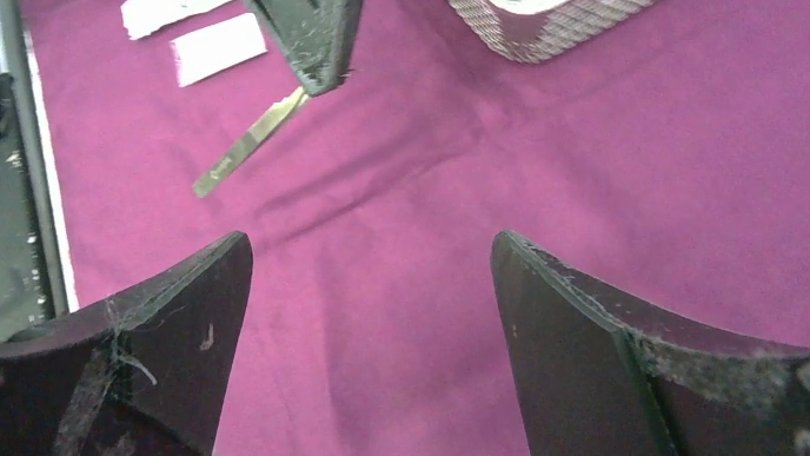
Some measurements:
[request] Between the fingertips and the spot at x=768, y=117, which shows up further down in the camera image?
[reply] The fingertips.
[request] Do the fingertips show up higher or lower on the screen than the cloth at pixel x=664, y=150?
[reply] Lower.
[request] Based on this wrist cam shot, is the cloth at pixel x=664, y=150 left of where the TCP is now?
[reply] Nope.
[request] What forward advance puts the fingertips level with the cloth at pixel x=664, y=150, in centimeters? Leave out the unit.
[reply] 12.7
